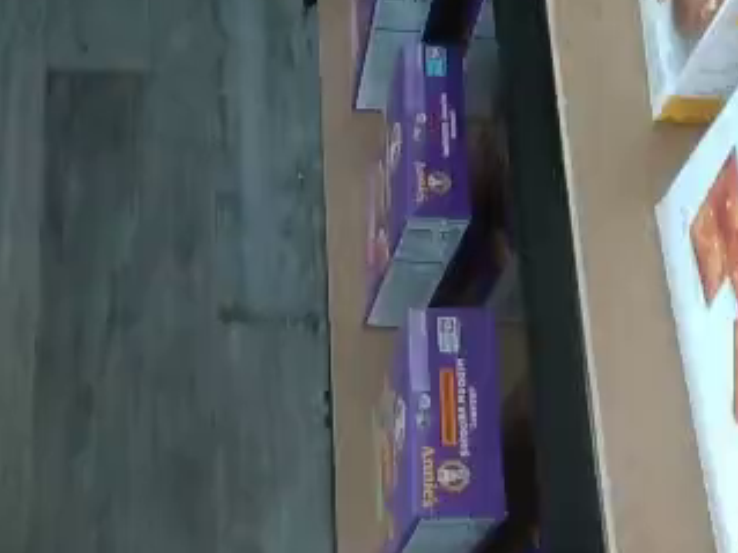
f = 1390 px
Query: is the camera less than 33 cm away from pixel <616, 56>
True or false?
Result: false
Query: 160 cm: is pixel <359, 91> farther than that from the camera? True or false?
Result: false
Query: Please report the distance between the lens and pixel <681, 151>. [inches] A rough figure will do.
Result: 17 in
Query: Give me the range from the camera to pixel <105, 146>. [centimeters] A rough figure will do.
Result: 123 cm
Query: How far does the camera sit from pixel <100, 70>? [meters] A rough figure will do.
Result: 1.27 m
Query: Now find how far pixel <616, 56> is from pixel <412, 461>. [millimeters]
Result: 461 mm
